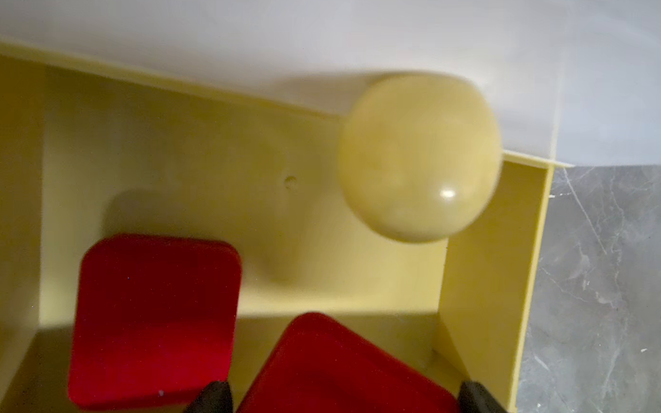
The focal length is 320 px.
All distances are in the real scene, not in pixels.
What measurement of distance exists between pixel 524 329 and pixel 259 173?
141 millimetres

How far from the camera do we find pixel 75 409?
12.2cm

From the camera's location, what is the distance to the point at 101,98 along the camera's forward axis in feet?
0.423

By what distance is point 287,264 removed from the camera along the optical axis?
16.0 cm

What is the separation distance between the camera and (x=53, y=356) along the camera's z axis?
13.0cm

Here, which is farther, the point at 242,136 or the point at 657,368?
the point at 657,368

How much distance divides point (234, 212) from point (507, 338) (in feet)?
0.463

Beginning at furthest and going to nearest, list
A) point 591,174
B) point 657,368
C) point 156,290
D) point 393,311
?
point 657,368 → point 591,174 → point 393,311 → point 156,290

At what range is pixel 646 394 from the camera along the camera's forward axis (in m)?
0.285

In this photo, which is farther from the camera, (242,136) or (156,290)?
(242,136)

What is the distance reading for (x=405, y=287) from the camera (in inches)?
7.23

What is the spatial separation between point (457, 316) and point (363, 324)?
0.054 m

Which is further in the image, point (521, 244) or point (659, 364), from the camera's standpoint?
point (659, 364)

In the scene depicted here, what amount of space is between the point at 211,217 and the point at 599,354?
0.317 m

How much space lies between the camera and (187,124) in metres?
0.140

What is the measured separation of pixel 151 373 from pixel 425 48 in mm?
133

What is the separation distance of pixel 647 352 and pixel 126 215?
1.374 feet

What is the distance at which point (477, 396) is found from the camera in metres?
0.079

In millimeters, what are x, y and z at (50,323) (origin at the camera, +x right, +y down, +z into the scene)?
(-113, 44, 131)

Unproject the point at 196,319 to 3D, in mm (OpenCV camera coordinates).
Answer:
(-51, 40, 122)

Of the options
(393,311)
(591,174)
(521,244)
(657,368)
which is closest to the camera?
(521,244)

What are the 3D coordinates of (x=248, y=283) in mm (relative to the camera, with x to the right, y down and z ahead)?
(-40, 35, 155)

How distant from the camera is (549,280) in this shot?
0.228 meters
